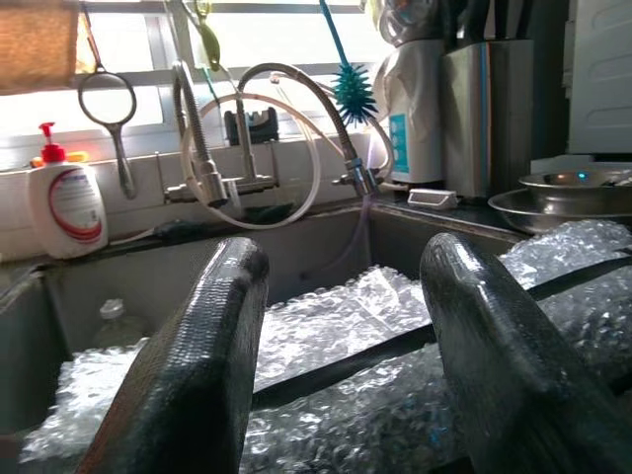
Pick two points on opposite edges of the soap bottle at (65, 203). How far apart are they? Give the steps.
Real size ≈ 18.9 cm
Edges: (47, 123), (77, 255)
Size in the image = √((77 − 47)² + (255 − 123)²) = 135 px
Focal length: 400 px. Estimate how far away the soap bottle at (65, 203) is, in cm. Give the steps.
Depth = focal length × real size / size in the image = 400 × 18.9 / 135 = 56.0 cm
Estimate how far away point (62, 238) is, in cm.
55.8
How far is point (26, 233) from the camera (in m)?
0.59
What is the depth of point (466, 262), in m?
0.09
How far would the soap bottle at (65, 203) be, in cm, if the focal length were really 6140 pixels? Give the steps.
Depth = focal length × real size / size in the image = 6140 × 18.9 / 135 = 859.6 cm
